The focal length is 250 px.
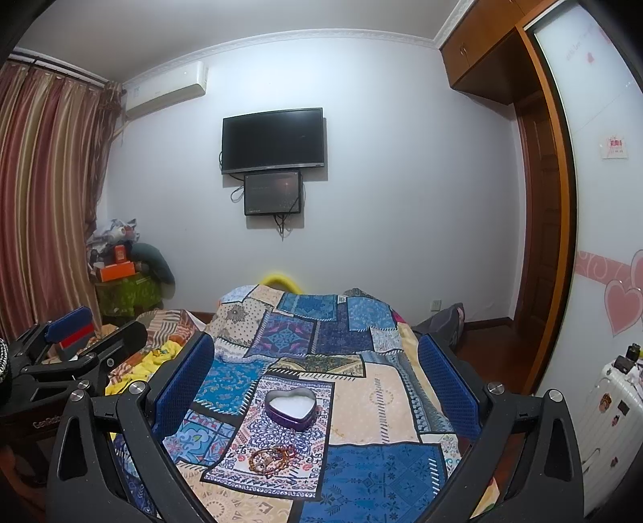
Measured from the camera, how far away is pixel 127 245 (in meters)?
1.425

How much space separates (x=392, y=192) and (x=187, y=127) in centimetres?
168.3

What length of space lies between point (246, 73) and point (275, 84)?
28.1cm

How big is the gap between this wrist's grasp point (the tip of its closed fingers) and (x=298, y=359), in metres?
0.575

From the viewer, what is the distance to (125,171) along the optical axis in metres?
1.678

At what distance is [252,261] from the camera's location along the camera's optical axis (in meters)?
1.770

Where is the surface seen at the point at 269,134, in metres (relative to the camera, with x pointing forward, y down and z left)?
(1.504, -0.892, 0.296)

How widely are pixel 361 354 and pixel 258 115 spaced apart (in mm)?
1615

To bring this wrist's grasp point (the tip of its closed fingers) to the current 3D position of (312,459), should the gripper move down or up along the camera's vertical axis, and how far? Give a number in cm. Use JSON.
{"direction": "down", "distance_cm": 26.6}

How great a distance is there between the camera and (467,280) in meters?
1.708

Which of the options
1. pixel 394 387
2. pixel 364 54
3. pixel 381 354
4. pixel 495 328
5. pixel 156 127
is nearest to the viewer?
pixel 394 387

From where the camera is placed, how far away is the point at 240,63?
144.8 centimetres

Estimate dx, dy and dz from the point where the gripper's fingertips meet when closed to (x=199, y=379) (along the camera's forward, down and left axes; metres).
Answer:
(-0.035, 0.014, 0.052)

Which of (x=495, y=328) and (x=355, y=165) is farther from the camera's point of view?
(x=495, y=328)

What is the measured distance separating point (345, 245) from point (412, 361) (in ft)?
3.582

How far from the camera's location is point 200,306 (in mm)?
1870

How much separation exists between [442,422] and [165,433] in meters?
0.508

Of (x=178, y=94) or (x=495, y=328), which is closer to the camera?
(x=178, y=94)

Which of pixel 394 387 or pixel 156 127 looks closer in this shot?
pixel 394 387

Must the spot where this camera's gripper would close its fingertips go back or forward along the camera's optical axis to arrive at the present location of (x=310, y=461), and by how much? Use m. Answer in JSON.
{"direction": "forward", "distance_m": 0.168}

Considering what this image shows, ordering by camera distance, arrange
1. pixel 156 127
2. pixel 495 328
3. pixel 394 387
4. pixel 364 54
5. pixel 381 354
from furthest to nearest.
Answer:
1. pixel 495 328
2. pixel 156 127
3. pixel 364 54
4. pixel 381 354
5. pixel 394 387

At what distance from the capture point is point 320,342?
834 mm

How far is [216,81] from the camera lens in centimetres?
149.0

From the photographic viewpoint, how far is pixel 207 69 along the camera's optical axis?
4.766 feet

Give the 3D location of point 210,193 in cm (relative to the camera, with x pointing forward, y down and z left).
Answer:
(168.6, -53.9, 76.8)

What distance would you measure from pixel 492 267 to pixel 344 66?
1983 millimetres

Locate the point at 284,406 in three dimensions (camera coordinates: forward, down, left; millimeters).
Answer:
(418, 267, 56)
